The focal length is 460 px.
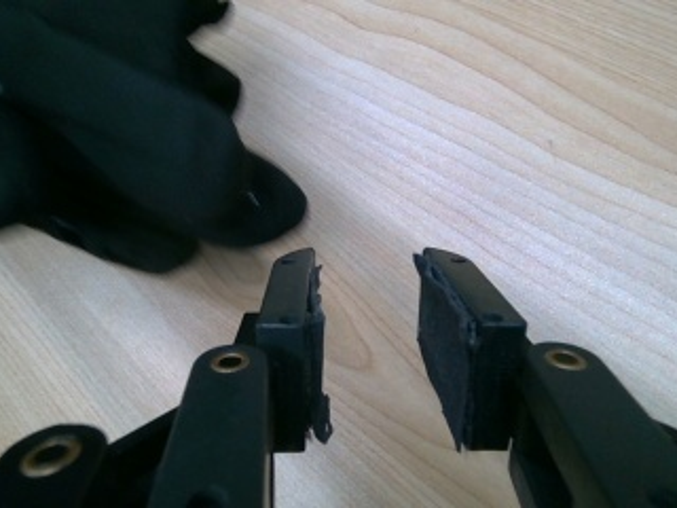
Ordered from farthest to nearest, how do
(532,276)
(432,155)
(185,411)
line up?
(432,155) > (532,276) > (185,411)

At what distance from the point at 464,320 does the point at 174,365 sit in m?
0.119

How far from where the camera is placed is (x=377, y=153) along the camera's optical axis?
0.587 ft

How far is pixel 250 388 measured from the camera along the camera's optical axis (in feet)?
0.213

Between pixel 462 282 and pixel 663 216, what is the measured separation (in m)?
0.110

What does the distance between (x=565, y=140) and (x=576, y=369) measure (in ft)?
0.412

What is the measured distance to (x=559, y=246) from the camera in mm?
156

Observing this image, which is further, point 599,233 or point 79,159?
point 599,233

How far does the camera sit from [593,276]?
151 mm

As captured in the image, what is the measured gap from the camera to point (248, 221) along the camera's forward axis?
168mm

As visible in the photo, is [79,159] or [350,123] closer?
[79,159]

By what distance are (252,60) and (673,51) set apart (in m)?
0.168

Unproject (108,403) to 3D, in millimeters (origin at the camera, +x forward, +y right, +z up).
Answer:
(159, -81, -53)

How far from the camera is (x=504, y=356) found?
7.4 centimetres

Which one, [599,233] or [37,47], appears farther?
[599,233]

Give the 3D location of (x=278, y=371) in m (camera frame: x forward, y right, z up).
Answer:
(0.076, -0.010, -0.019)

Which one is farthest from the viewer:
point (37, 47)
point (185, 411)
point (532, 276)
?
point (532, 276)

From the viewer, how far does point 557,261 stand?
0.154 m

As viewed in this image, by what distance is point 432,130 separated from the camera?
179 mm

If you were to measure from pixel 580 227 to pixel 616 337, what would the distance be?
0.038m

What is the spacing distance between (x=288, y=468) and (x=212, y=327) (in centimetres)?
5.5

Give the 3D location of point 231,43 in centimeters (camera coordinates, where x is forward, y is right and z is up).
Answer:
(21.0, -4.9, 9.7)

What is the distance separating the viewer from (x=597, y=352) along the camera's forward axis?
143 mm
